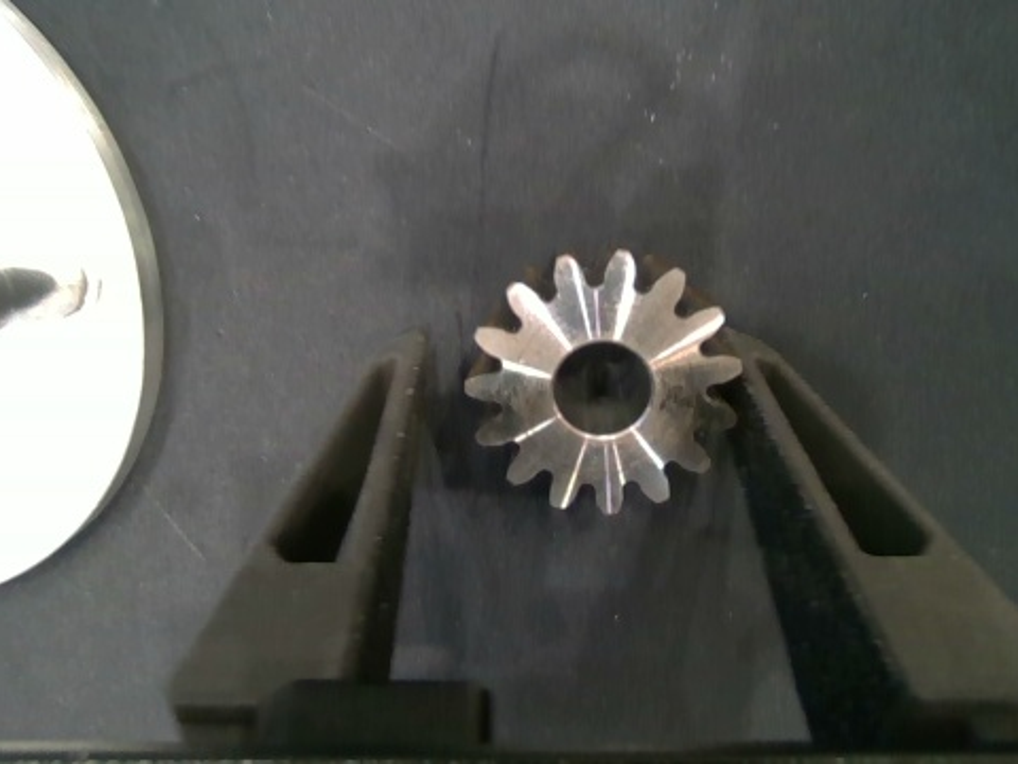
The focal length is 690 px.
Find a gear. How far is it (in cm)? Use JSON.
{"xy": [607, 374], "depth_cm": 11.6}
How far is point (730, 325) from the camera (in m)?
0.12
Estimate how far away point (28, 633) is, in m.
0.16
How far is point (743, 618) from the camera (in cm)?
14.2
